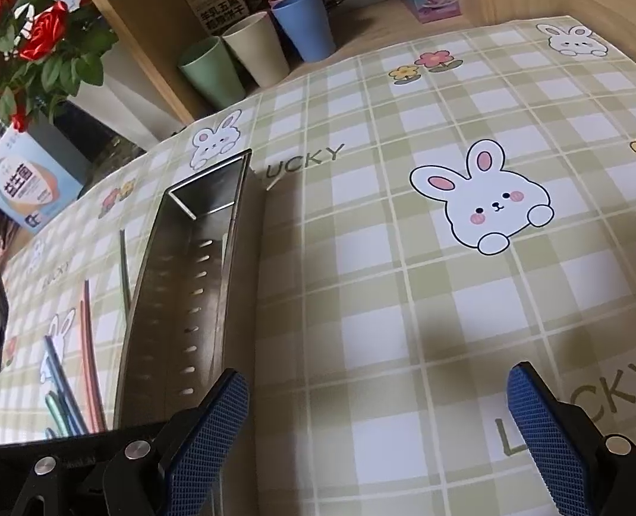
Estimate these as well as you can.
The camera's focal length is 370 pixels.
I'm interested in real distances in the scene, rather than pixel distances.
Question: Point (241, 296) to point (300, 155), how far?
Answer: 15.5 cm

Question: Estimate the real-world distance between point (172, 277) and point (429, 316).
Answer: 20.6 cm

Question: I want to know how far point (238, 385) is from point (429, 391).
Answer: 10.5 cm

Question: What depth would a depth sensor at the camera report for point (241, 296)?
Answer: 22.6 cm

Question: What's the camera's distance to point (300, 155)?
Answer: 32.4 cm

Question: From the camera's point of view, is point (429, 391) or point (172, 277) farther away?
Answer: point (172, 277)

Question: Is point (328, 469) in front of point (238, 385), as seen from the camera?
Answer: no

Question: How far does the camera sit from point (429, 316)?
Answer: 19.2 cm

